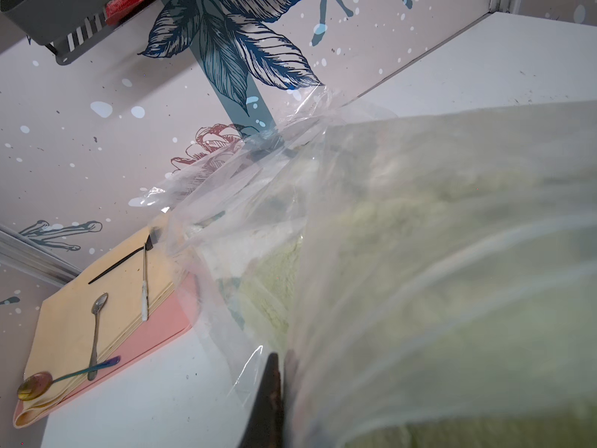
**Question:** Please identify which of pixel (184, 364) and pixel (238, 37) is nearest the camera.
(a) pixel (238, 37) (b) pixel (184, 364)
**Answer:** (b)

**Question:** For this image, is pixel (52, 289) less than 10 inches away from the camera?
(a) Yes (b) No
**Answer:** (b)

**Question:** how far away is pixel (380, 53) from the camera in this shot
(a) 23.1 inches (b) 47.5 inches
**Answer:** (a)

**Question:** Looking at this photo, would you say pixel (169, 427) is nearer to the camera than pixel (300, 410)?
(a) Yes (b) No
**Answer:** (b)

**Question:** Report the point-to-point distance between pixel (184, 364) and pixel (169, 427).
(a) 2.7 inches (b) 1.5 inches
**Answer:** (a)

**Question:** In this picture, how far from the camera is pixel (467, 43)?
(a) 41.7 inches (b) 22.0 inches (c) 11.6 inches
**Answer:** (b)

**Question:** How far is pixel (52, 289) from pixel (300, 410)?
(a) 30.3 inches (b) 53.3 inches
**Answer:** (a)

